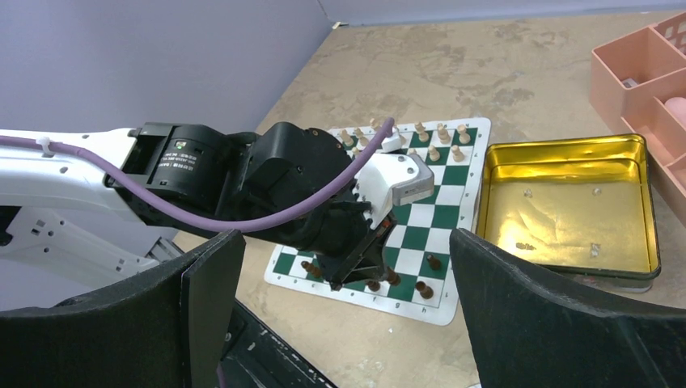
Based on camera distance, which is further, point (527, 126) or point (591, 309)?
point (527, 126)

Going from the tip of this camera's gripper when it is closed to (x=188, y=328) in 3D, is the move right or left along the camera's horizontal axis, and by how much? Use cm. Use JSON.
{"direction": "left", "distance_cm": 4.4}

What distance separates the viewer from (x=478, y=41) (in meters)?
0.672

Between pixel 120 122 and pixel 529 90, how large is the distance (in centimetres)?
76.2

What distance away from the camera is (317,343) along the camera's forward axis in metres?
0.502

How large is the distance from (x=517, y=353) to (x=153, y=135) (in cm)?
27.3

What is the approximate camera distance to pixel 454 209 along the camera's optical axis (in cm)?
50.8

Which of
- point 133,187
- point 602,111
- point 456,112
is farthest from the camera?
point 456,112

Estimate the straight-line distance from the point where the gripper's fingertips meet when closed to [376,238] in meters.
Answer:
0.198

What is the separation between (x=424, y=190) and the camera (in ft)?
1.034

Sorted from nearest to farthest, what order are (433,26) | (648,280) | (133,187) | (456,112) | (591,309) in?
(591,309)
(133,187)
(648,280)
(456,112)
(433,26)

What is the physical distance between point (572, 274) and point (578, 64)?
0.353 metres

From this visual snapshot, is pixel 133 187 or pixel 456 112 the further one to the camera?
pixel 456 112

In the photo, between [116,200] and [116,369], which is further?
[116,200]

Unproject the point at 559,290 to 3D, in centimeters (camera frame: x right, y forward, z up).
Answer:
(4.9, 8.1, -2.1)

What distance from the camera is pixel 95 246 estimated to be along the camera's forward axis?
0.442 m

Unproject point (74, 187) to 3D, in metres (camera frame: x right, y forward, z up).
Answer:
(-0.203, 0.257, 0.009)

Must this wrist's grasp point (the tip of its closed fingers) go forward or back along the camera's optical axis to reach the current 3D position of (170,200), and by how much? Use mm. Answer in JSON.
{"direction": "forward", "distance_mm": 101}

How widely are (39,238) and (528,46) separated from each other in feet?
2.485

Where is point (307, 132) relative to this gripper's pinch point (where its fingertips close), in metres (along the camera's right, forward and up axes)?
(-0.029, 0.111, 0.065)

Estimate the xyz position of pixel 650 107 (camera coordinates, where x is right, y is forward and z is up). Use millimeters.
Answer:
(348, 402, 107)

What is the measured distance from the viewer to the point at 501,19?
674mm

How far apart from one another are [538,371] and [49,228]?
0.496 metres

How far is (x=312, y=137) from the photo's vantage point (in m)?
0.261

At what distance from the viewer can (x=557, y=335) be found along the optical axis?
0.072 meters

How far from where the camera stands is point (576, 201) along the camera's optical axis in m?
0.432

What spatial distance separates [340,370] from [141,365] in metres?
0.435
